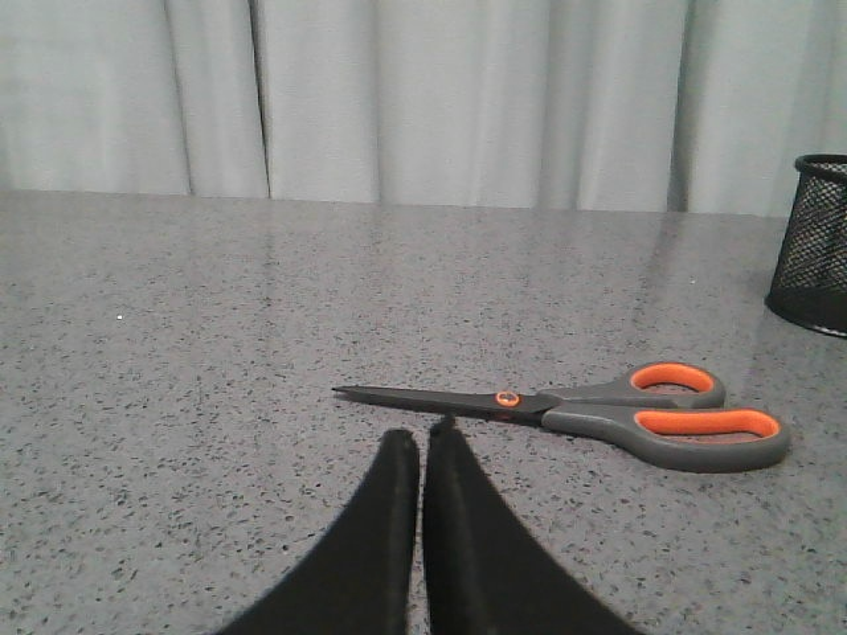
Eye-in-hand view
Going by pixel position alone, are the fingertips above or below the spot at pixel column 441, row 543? above
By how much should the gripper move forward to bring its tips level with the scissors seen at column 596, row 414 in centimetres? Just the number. 15.2
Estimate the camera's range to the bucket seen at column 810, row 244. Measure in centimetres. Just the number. 40.5
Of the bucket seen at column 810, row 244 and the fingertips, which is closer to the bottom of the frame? the fingertips
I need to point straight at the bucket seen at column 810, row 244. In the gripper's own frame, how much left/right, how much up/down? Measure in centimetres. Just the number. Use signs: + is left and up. [-24.2, -4.3]
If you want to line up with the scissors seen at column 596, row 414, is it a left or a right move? right
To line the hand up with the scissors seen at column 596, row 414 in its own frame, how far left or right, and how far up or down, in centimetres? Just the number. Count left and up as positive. [-7.8, -8.0]
